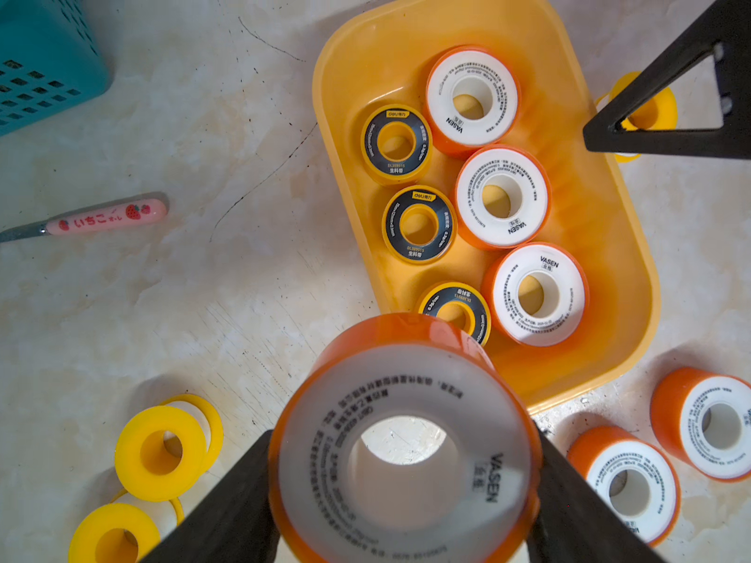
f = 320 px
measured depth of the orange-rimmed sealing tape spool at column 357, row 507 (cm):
8.1
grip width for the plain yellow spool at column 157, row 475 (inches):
2.2
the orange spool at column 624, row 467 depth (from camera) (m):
0.218
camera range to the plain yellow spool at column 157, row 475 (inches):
8.0
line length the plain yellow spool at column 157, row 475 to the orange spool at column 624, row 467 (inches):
12.3
